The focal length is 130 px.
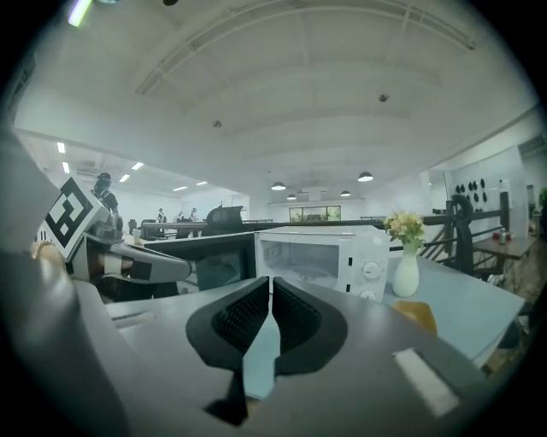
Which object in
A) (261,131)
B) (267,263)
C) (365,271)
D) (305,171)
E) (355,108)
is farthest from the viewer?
(305,171)

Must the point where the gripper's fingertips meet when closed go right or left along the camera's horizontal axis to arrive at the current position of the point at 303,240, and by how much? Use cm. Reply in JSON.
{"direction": "right", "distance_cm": 9.9}

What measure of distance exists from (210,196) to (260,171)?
223.6 cm

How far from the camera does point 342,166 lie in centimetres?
449.3

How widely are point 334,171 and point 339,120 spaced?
2312mm

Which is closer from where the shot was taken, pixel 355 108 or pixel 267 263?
pixel 267 263

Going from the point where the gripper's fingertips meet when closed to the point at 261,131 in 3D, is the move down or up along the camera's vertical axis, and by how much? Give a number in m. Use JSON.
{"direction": "up", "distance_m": 2.330}

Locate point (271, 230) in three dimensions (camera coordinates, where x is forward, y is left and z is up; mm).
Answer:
(466, 4, -58)

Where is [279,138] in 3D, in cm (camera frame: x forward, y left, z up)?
(351.0, -19.4, 225.6)

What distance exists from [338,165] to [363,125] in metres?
2.260

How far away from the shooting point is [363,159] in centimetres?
383.6

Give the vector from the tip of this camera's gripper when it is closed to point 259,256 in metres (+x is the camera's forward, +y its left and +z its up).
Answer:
(0.361, 0.042, -0.102)

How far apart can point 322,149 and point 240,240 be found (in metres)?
4.447

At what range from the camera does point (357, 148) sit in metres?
3.448

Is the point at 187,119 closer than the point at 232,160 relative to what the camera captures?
Yes

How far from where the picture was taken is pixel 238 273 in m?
0.424

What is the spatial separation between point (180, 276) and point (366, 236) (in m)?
0.344

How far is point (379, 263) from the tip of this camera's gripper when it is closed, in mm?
278

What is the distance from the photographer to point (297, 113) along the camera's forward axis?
2.587 metres

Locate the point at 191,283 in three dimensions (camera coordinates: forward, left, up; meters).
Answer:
(0.299, 0.225, -0.191)

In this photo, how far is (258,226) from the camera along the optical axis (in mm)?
827

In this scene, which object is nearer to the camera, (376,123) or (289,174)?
(376,123)

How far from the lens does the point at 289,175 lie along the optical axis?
5186 millimetres

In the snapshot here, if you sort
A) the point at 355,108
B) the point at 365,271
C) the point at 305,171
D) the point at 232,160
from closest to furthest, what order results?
the point at 365,271 < the point at 355,108 < the point at 232,160 < the point at 305,171

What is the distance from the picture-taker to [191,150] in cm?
305.7

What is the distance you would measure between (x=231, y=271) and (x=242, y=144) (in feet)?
13.362

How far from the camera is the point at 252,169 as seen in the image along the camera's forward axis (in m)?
5.068
